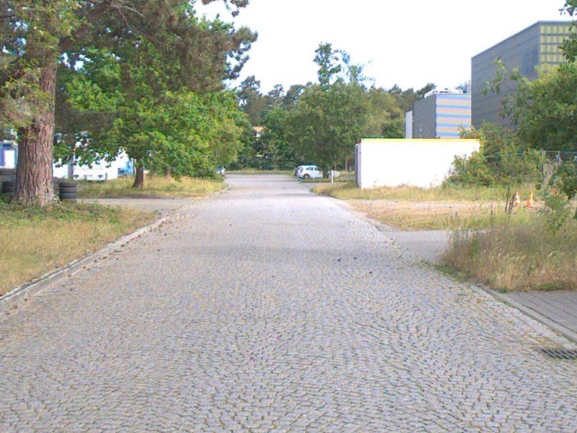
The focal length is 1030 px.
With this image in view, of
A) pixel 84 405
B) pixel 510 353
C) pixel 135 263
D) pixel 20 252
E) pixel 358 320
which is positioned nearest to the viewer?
pixel 84 405

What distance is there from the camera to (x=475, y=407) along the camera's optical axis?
6.87m

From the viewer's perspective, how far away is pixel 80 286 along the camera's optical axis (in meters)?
14.2

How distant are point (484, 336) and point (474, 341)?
196 mm

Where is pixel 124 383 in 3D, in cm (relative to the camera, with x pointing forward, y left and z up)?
(748, 117, -113)

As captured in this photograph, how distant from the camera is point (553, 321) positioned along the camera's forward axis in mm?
10991

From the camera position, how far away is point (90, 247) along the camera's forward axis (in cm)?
1870

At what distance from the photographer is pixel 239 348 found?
8.92 m

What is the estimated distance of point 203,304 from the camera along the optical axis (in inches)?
464

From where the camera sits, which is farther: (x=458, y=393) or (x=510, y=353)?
(x=510, y=353)

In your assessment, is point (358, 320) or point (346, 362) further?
point (358, 320)

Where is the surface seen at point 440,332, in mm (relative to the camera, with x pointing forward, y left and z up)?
(9997, -1474, -1066)

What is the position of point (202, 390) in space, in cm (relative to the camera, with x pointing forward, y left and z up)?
(728, 60, -115)

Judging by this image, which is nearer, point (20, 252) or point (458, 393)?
point (458, 393)

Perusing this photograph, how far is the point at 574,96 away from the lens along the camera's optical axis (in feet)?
50.8

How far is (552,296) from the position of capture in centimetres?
1294

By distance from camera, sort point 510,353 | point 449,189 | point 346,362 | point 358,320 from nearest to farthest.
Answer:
point 346,362 → point 510,353 → point 358,320 → point 449,189

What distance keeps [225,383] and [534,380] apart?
229 cm

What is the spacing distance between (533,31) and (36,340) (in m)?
62.4

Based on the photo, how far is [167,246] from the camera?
2015 cm

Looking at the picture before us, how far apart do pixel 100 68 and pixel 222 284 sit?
38135 mm

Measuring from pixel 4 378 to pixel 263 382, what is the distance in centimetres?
199

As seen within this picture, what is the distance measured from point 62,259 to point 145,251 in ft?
11.2
